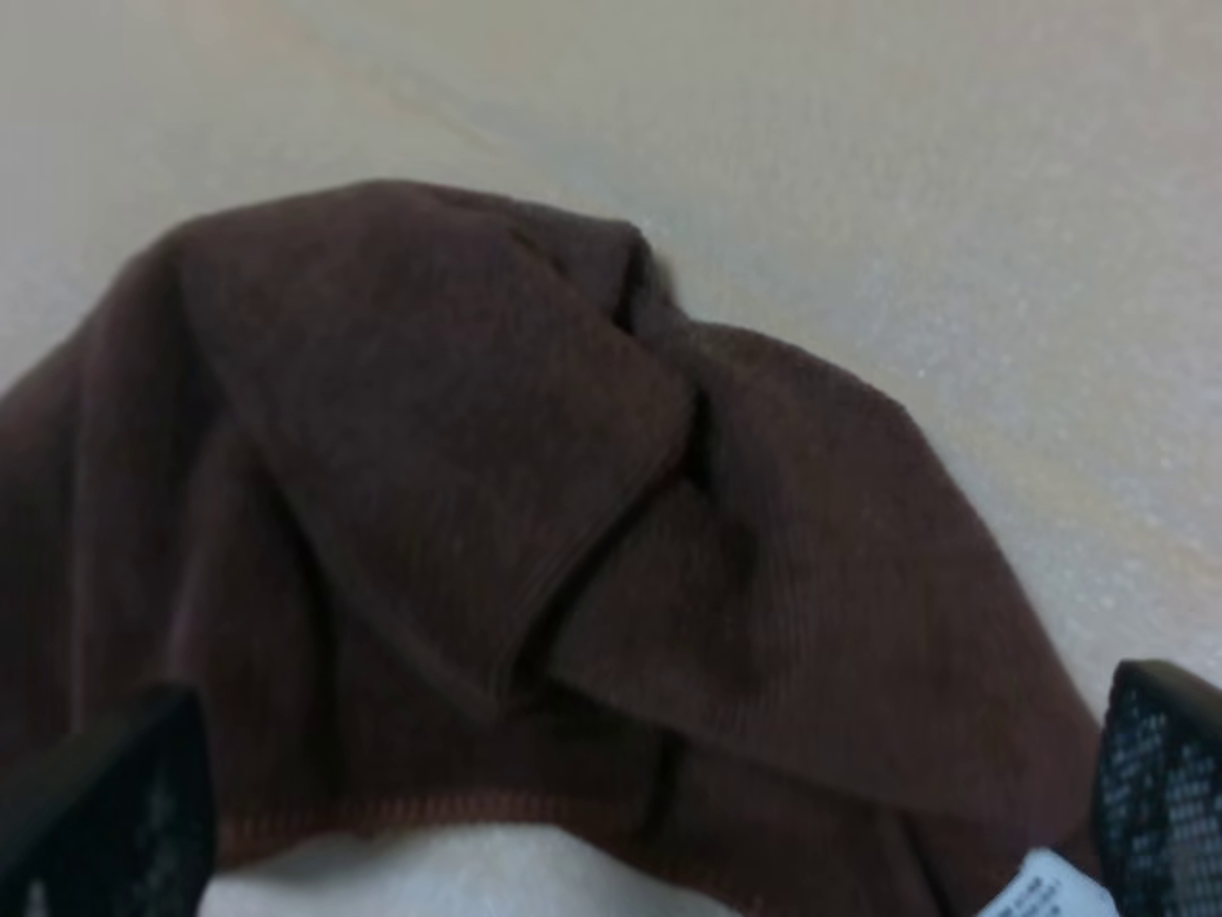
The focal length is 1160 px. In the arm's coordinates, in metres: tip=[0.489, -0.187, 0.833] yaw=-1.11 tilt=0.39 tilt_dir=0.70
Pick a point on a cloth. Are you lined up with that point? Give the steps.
Cloth: at (499, 518)
Going straight down, the gripper lands at: (651, 669)
Gap right in the picture: about -0.021 m
Gap up in the picture: about 0.021 m
Picture right, in the arm's axes = (cos(yaw), sin(yaw)) = (cos(-1.11), sin(-1.11)) = (0.445, -0.896)
Picture up, in the arm's axes = (-sin(yaw), cos(yaw)) = (0.896, 0.445)
Move = gap right * picture right + gap up * picture up = -0.021 * (0.445, -0.896) + 0.021 * (0.896, 0.445) = (0.009, 0.028) m
Goal = tip + move = (0.489, -0.187) + (0.009, 0.028) = (0.498, -0.159) m
Distance to move = sqrt(0.009^2 + 0.028^2) = 0.029 m
Lined up (within 0.02 m)? 0.029 >= 0.02, so no
